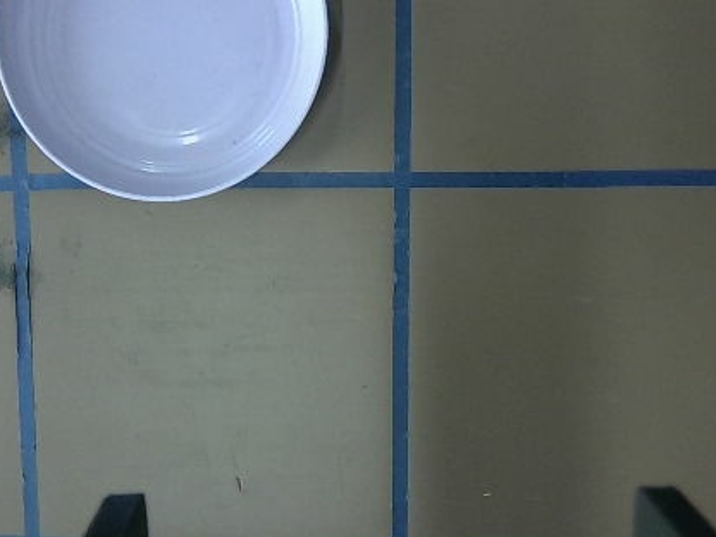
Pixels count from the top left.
Quick one: depth of the surface at (92, 384)? In cm, please.

51.4 centimetres

In the actual world, the surface at (465, 124) is how far from the surface at (395, 377)? In cm, please.

16.3 centimetres

What is the true 3D distance from the surface at (35, 26) to the surface at (92, 384)? In cm, please.

22.8 centimetres

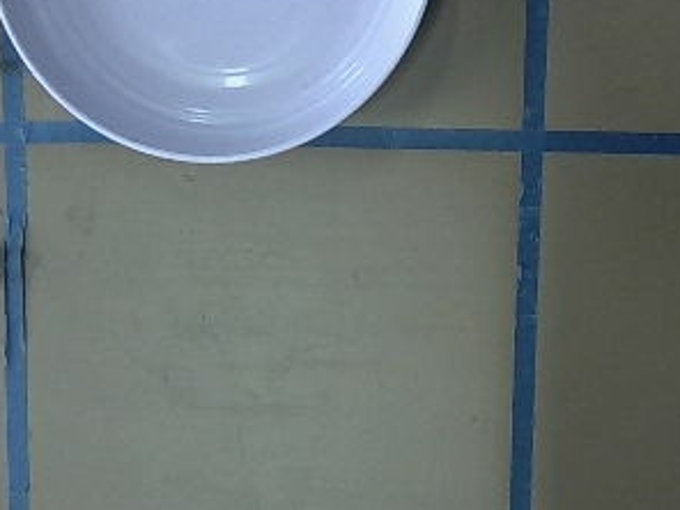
Quick one: depth of the surface at (623, 166)? In cm, please.

47.1 centimetres

In the actual world, the surface at (591, 136) is how far from the surface at (288, 219)? In cm, please.

14.4 centimetres

What is the true 3D distance from the surface at (51, 233) to the surface at (614, 430)? In cm, please.

27.9 centimetres

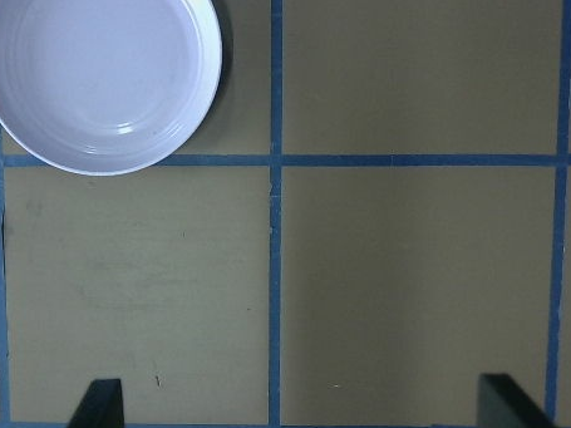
Quick one: depth of the surface at (355, 423)? In cm, please.

52.9 centimetres

In the actual world, the surface at (247, 208) is how far from the surface at (281, 15)? In cm, please.

16.6 centimetres

What is the true 3D distance from the surface at (516, 418) to the surface at (60, 148)? In cm, please.

43.2 centimetres

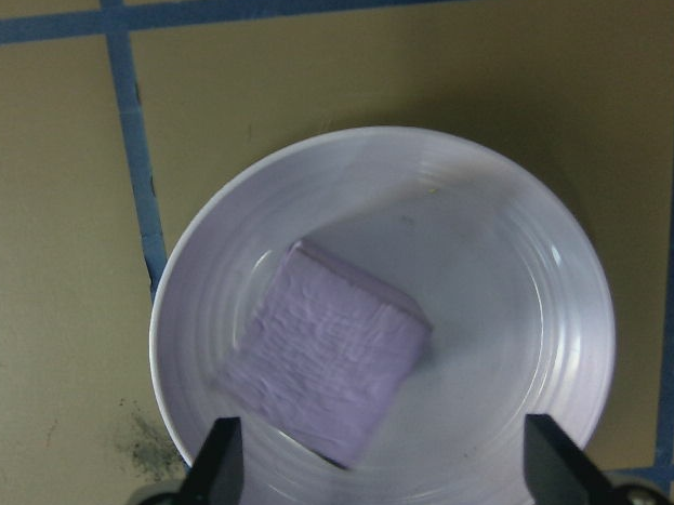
Quick one: depth of the surface at (64, 319)? In cm, please.

24.1 centimetres

In the actual world, the surface at (252, 283) is how far from the surface at (591, 133)? In cm, please.

16.5 centimetres

What is the true 3D distance from the surface at (485, 377) to the surface at (423, 187)? In cm, please.

10.0 centimetres

